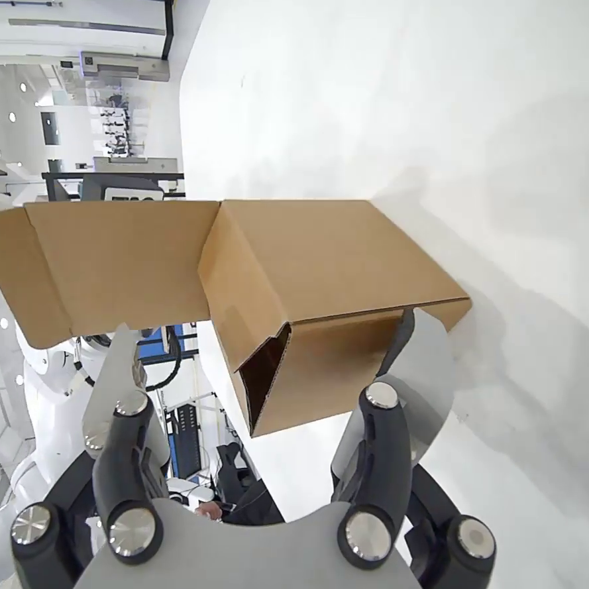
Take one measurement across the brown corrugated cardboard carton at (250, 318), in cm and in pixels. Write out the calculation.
Actual size ≈ 20.0 cm
Edges: (16, 318), (460, 318)
Size in the image = 460 − 16 = 444 px
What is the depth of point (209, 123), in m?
0.438
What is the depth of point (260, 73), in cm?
27.6
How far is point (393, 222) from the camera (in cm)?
15.2
